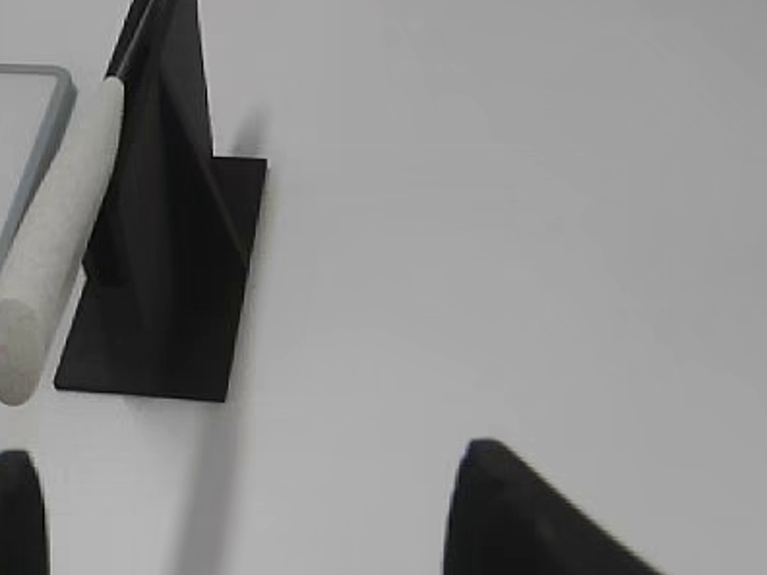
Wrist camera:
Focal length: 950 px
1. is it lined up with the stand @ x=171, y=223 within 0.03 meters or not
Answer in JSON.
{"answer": false}
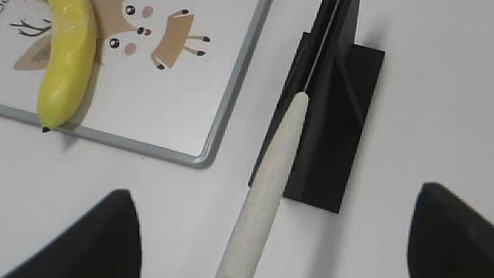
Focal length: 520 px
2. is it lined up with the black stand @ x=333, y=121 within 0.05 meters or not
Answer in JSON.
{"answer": false}
